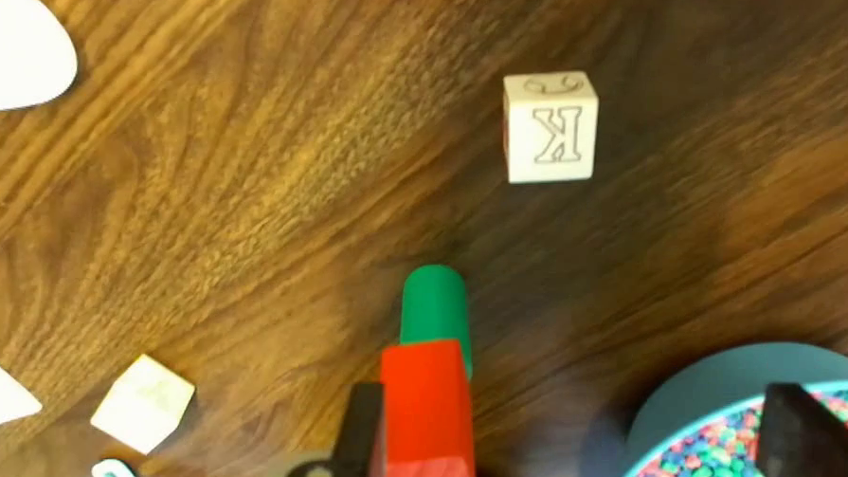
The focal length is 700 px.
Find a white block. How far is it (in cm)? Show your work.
Location: (553, 141)
Endpoints: (550, 73), (553, 182)
Size in the image = sqrt((553 - 550)^2 + (182 - 73)^2) = 109 px
Actual size ≈ 4.0 cm
Depth = focal length * actual size / size in the image = 700 * 4.0 / 109 = 25.7 cm
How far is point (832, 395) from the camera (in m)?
0.289
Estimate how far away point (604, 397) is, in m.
0.359
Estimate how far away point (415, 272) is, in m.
0.310
